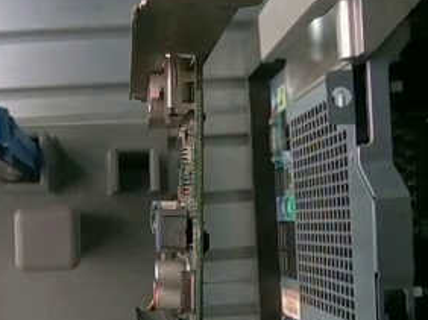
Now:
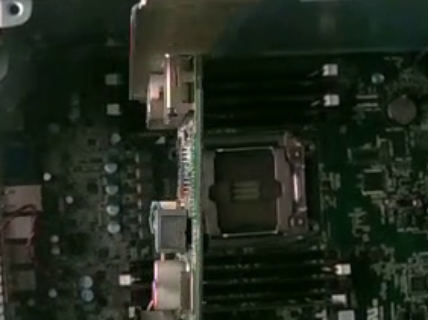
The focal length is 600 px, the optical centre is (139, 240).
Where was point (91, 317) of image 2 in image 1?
hidden
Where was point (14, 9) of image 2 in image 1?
out of view
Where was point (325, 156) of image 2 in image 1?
out of view
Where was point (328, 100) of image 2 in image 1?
out of view
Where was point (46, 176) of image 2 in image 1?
hidden
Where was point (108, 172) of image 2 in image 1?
hidden
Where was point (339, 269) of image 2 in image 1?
out of view
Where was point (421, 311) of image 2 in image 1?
out of view
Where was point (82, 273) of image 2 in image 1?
hidden
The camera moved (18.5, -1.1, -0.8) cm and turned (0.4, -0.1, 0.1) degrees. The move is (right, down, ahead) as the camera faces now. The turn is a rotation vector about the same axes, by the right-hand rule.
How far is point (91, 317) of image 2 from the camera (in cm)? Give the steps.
Match in image 1: hidden, so can't triangulate
Depth ≈ 41.4 cm
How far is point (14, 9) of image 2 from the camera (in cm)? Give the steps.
Match in image 1: out of view, so can't triangulate
Depth ≈ 26.5 cm
